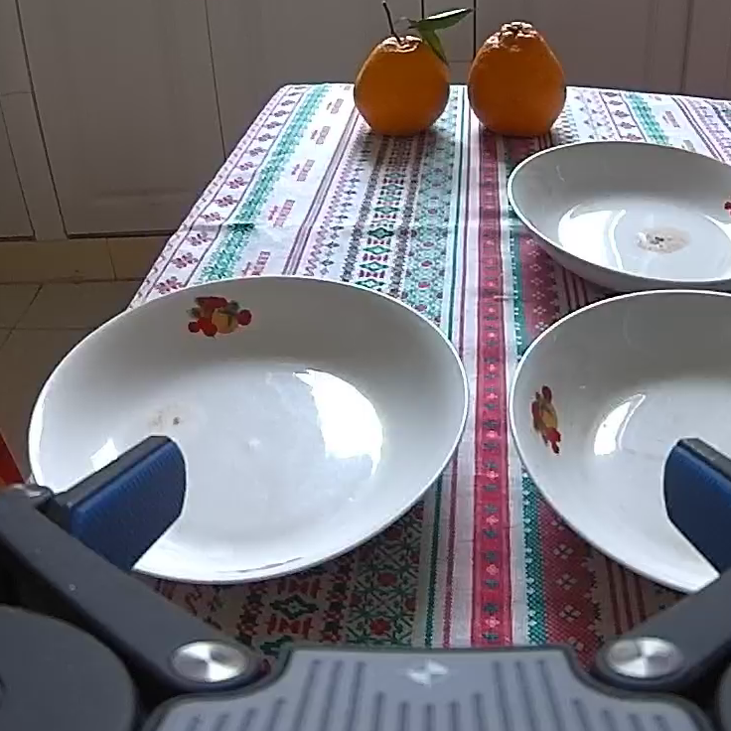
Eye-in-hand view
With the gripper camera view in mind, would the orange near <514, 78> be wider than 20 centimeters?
no
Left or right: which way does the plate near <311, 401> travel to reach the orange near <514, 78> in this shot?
right
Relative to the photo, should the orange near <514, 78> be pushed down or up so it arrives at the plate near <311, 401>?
down
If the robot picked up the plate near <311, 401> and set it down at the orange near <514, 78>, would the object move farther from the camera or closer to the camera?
farther
